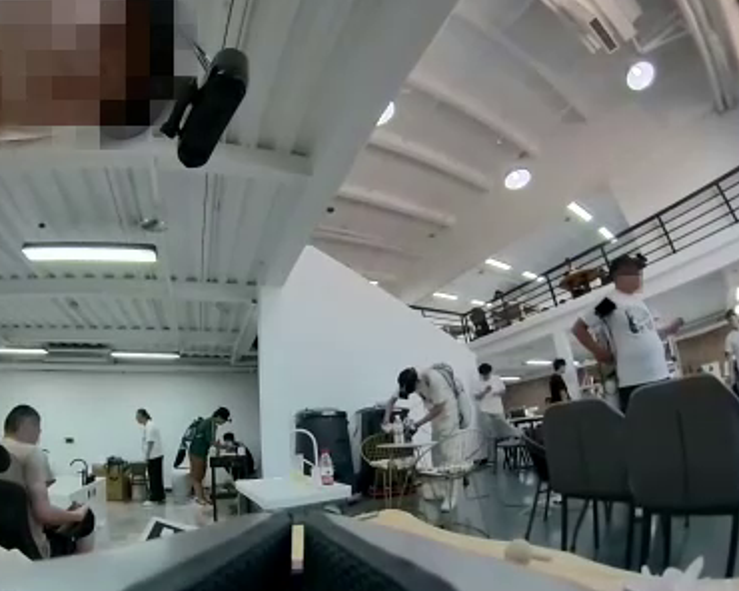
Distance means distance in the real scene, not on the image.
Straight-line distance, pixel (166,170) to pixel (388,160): 504 cm.
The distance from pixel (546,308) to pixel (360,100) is 637 cm.
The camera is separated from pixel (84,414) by 316 cm.
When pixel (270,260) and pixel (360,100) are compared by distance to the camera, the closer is pixel (360,100).
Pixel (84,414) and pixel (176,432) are 161 cm apart.
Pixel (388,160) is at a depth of 618 cm.
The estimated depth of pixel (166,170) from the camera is 182 cm.
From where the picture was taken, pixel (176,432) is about 387 cm away.
